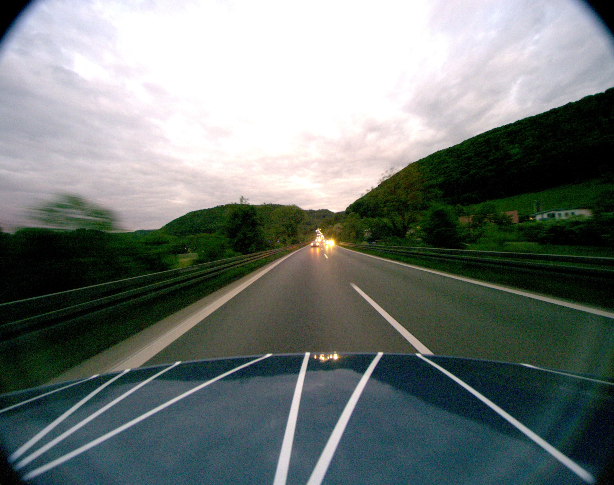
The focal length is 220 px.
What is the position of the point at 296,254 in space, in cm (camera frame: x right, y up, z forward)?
(-144, -122, 2652)

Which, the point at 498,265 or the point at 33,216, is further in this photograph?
the point at 33,216

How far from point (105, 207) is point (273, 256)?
1199 centimetres

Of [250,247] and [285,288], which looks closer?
[285,288]

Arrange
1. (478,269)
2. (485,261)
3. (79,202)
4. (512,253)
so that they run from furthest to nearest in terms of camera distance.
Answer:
(512,253), (79,202), (485,261), (478,269)

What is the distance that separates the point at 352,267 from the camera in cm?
1322

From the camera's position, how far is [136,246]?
11.2 meters

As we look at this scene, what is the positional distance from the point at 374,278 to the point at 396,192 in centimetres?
2595

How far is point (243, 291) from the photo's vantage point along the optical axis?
760cm

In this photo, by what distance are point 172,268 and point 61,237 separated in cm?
571

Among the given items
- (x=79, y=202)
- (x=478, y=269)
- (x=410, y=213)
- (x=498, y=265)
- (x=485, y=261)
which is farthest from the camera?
(x=410, y=213)

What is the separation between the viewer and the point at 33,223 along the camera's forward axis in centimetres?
895

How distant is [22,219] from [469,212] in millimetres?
100987

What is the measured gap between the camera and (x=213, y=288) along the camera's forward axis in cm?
740

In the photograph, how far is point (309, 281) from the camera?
29.4 ft

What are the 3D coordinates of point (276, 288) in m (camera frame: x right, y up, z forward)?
(-1.16, -1.58, 7.81)

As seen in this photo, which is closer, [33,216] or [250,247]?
[33,216]

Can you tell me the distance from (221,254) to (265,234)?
15.8m

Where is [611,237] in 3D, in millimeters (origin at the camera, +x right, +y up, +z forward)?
(58586, 1498, 41717)

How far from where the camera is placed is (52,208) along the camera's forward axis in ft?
30.6

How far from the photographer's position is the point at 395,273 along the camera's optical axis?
10.5 m

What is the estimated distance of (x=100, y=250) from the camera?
442 inches

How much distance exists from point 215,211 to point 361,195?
27.4m
